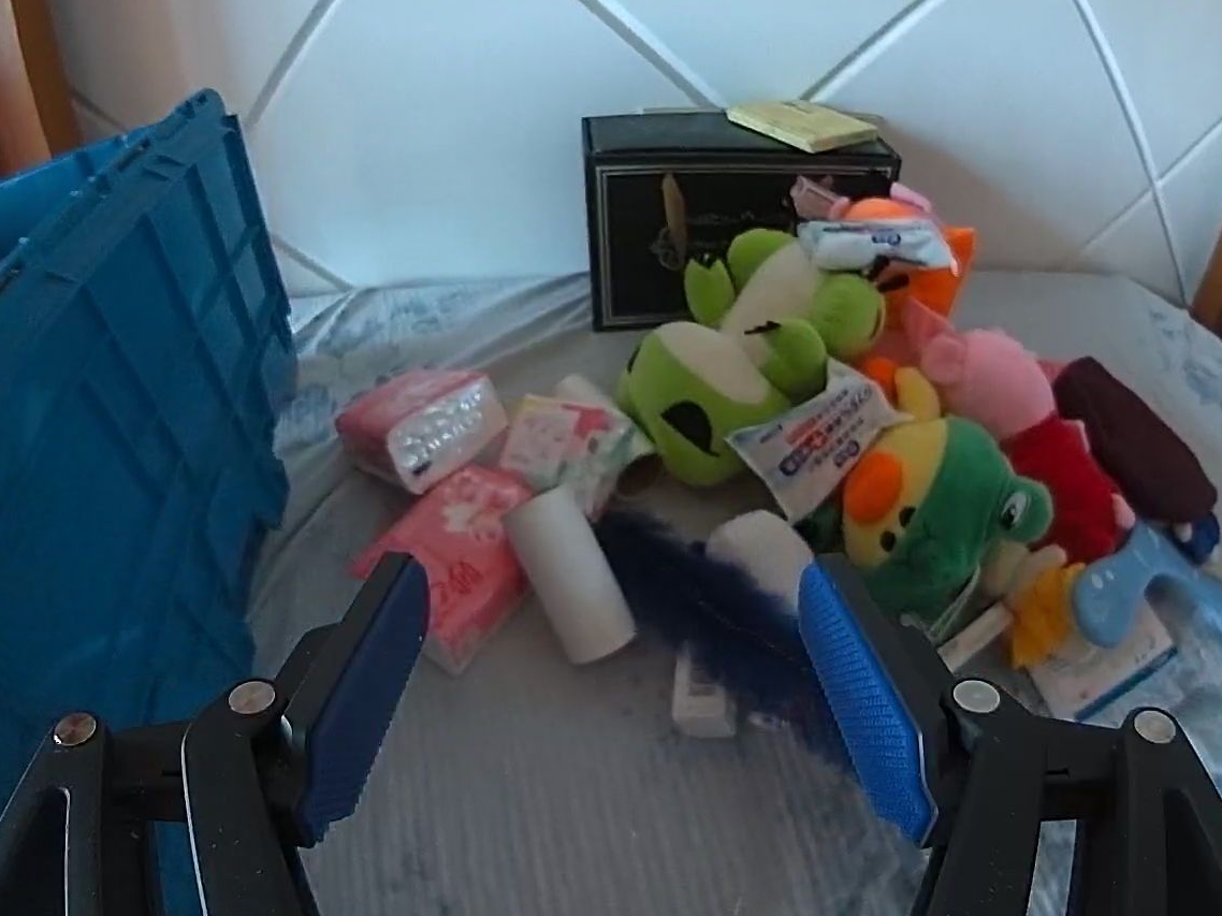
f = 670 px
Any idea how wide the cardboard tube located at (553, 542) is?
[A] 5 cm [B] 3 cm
A

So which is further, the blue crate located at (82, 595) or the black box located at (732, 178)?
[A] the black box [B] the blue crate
A

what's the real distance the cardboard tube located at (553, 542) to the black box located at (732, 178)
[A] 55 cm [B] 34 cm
B

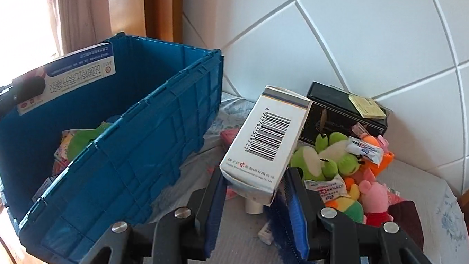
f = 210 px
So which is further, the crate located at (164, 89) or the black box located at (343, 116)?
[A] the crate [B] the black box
B

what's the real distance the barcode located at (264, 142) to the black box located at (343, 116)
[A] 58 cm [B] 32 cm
A

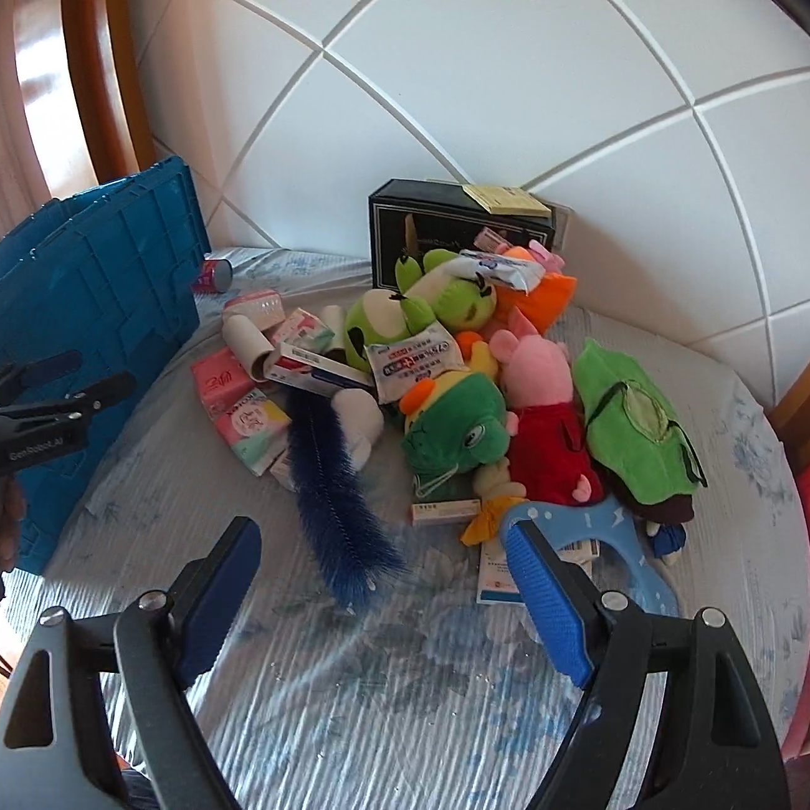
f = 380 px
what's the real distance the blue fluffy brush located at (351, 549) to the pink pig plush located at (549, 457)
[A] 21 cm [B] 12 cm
A

